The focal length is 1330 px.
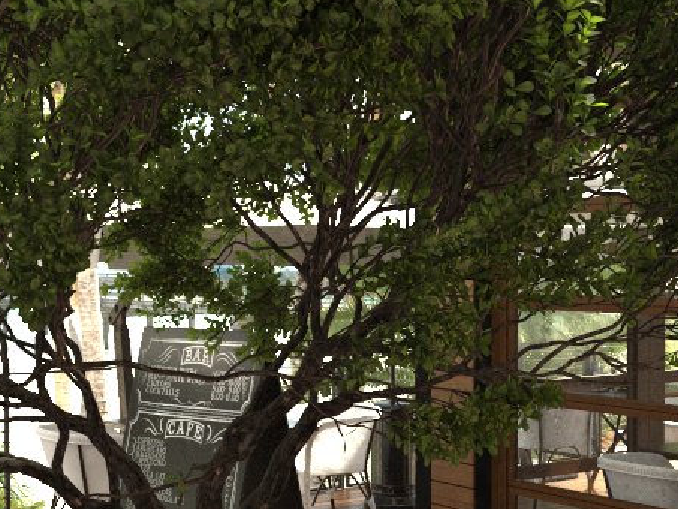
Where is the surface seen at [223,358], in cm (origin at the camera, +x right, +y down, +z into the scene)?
(-51, 46, 580)

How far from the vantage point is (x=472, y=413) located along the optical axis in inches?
84.3

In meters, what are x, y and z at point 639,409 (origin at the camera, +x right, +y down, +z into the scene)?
(1.30, 0.68, 5.90)

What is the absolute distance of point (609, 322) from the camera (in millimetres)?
6038

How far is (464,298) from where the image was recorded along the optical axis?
209 centimetres

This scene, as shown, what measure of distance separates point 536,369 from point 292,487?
2.81m

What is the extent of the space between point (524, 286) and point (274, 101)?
505 millimetres

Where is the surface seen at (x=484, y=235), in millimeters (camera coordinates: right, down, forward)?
(221, -28, 2068)

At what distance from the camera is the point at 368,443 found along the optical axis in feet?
26.3

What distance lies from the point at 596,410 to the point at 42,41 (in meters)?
4.24

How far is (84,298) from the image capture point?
25832mm

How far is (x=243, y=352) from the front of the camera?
404 cm

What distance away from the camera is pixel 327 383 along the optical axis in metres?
2.00

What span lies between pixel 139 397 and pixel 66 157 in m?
4.36

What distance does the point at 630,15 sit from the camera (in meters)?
2.33

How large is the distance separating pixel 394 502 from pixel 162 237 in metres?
4.98

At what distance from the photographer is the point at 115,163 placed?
1.79m

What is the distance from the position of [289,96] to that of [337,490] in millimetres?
8033
